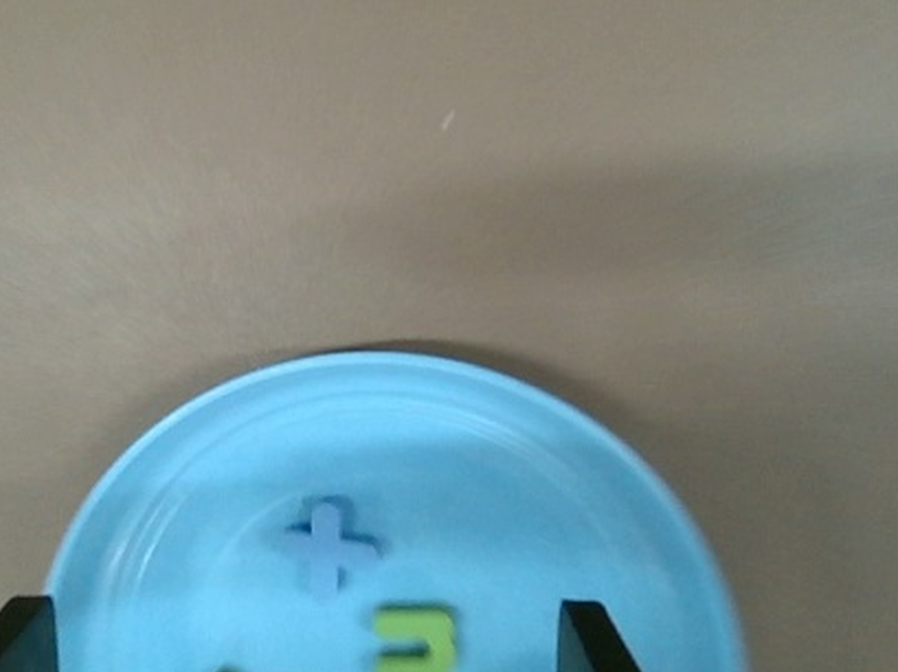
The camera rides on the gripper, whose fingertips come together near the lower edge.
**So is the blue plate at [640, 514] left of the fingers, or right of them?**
Confirmed: right.

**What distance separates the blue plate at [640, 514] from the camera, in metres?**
The camera is 0.234 meters from the blue plate at [640, 514].

